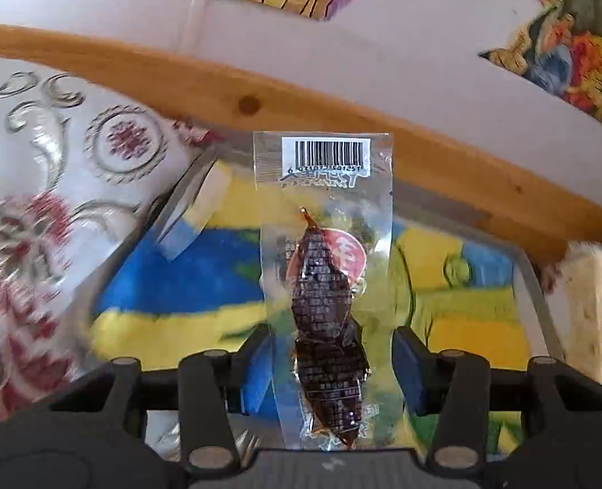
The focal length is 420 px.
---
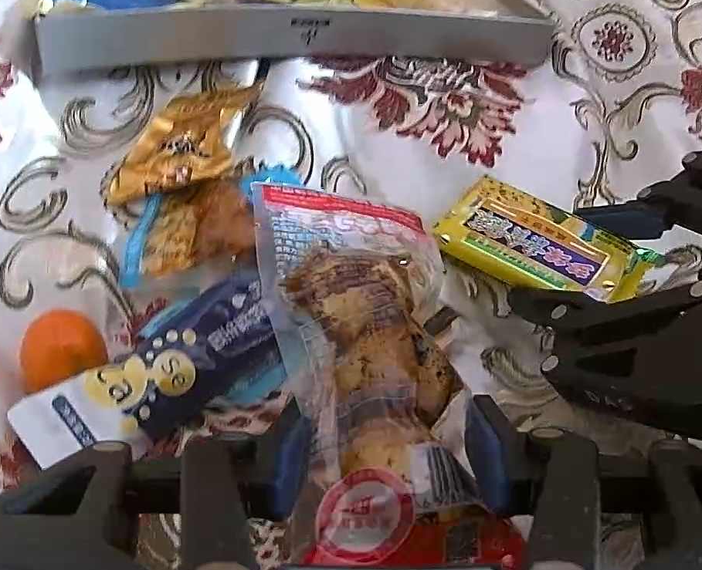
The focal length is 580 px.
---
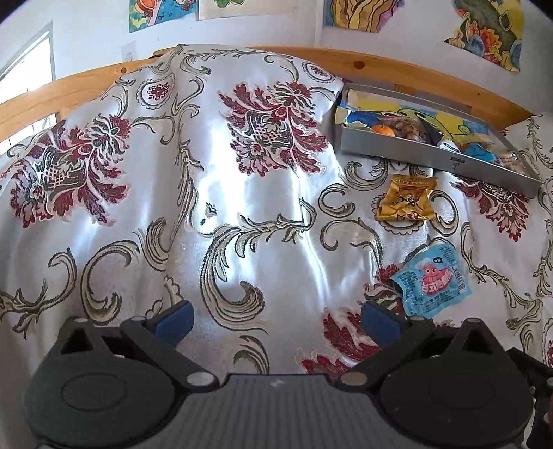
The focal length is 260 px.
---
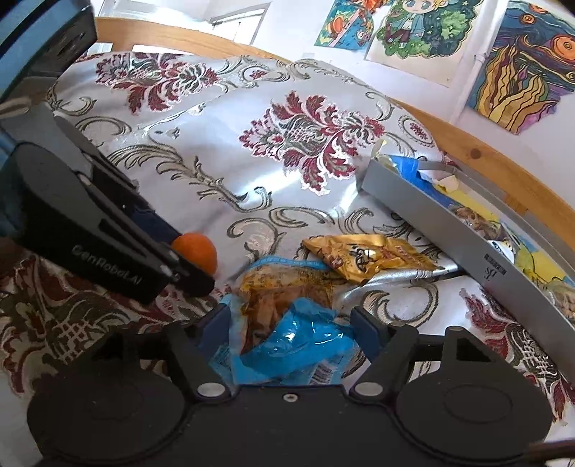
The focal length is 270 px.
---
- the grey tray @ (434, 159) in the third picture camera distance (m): 0.302
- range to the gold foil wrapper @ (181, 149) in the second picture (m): 0.270
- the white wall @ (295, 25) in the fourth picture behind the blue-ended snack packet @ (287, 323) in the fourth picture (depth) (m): 0.634
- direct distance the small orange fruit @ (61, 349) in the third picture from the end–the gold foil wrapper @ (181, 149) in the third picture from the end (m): 0.120
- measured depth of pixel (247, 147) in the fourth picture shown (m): 0.288
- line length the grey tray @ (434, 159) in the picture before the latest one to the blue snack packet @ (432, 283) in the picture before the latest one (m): 0.180
